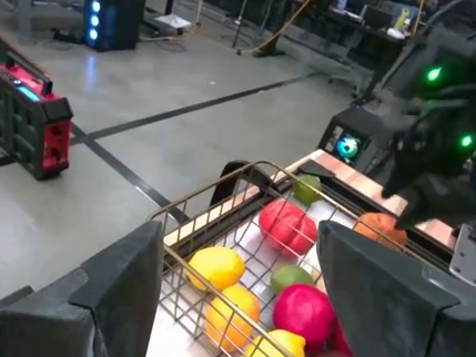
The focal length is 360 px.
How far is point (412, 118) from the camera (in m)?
0.405
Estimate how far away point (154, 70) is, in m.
3.281
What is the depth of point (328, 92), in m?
4.165
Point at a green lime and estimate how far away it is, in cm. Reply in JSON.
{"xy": [289, 276], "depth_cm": 43.2}
